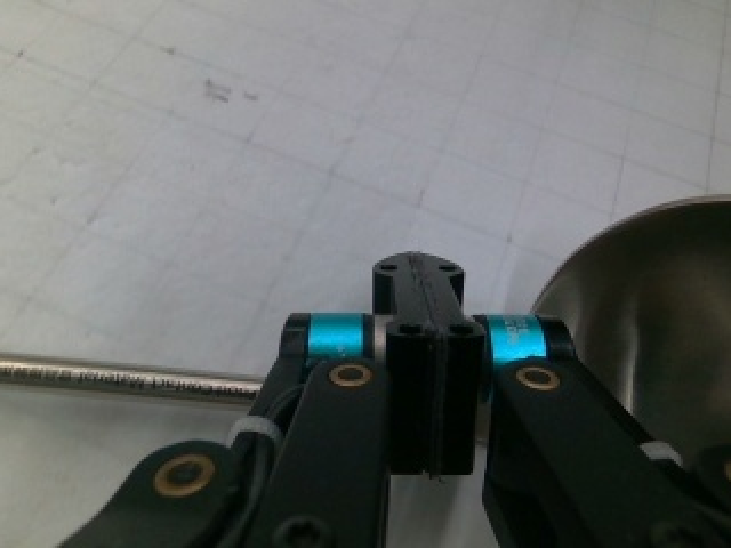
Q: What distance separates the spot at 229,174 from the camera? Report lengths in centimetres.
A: 13 centimetres
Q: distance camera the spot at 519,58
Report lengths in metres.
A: 0.15 metres
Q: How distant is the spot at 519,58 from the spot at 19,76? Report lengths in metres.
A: 0.14 metres
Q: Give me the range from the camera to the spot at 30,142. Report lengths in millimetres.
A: 126 millimetres
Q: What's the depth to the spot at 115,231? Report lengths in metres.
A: 0.12 metres
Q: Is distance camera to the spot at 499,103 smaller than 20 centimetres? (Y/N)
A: Y
